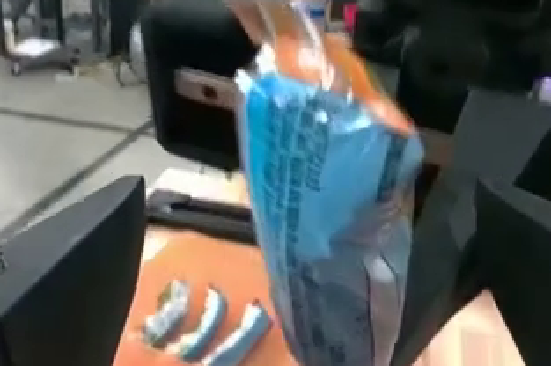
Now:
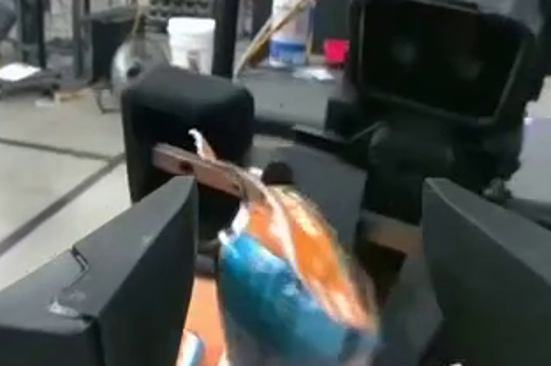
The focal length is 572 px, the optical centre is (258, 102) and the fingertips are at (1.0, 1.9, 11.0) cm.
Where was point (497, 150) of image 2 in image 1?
[540, 47]
